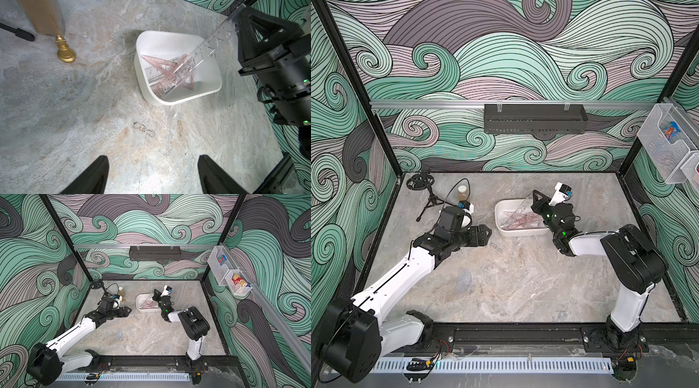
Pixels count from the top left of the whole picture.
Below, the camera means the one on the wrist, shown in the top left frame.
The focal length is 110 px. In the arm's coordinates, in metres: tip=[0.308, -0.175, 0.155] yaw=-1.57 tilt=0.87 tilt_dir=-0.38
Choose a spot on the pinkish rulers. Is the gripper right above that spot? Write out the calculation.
Pinkish rulers: pixel (159, 63)
Going straight down, the gripper lands at: (123, 147)
Gap right in the image ≈ 0.083 m
Gap up in the image ≈ 0.207 m
Image right, in the arm's axes = (cos(yaw), sin(yaw)) = (cos(-1.57), sin(-1.57)) = (0.001, -1.000)
Image up, in the arm's axes = (-sin(yaw), cos(yaw)) = (1.000, 0.001)
Move = gap right · image right + gap up · image up = 0.083 · (0.001, -1.000) + 0.207 · (1.000, 0.001) = (0.207, -0.083) m
New position = tip + move = (0.308, -0.175) + (0.207, -0.083) = (0.515, -0.258) m
Distance to move = √(0.207² + (-0.083)²) = 0.223 m
Lined up (within 0.02 m)? 0.223 ≥ 0.02, so no
